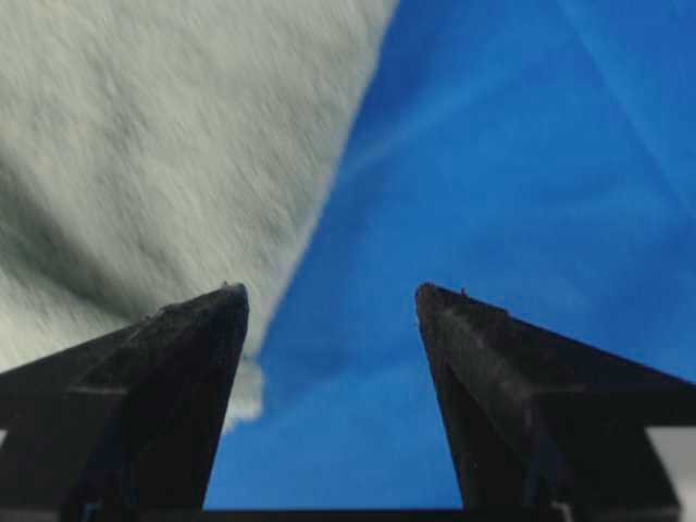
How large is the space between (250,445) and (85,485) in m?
0.222

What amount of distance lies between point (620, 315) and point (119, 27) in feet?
0.757

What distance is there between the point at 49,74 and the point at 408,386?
0.183 m

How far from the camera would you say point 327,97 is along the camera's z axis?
9.91 inches

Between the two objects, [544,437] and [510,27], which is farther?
[510,27]

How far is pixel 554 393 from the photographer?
87 mm

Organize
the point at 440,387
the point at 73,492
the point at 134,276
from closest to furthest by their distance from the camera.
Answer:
1. the point at 73,492
2. the point at 440,387
3. the point at 134,276

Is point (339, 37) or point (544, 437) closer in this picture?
point (544, 437)

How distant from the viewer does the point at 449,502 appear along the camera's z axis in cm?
29.8

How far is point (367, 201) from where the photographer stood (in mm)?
294

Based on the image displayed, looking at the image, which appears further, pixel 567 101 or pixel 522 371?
pixel 567 101

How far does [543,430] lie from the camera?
8.3cm

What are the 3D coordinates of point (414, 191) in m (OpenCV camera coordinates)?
(0.030, -0.033, 0.295)

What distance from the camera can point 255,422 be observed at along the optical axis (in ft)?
0.960

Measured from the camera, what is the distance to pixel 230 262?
24.5cm

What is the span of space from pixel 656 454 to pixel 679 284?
0.251 metres

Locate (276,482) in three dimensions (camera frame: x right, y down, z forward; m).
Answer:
(-0.028, 0.088, 0.294)

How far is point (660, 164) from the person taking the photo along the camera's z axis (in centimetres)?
30.2

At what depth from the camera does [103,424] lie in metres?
0.080

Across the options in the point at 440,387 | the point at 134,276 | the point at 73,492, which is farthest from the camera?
the point at 134,276

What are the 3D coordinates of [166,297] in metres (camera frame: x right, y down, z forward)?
(-0.061, 0.009, 0.244)

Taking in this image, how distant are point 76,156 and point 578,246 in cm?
20.3

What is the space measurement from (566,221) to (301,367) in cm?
12.7
